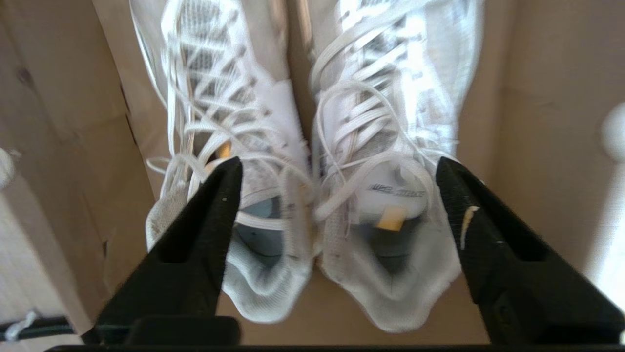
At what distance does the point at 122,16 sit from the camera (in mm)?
229

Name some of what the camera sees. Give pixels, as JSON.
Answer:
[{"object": "shoes", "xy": [317, 161]}]
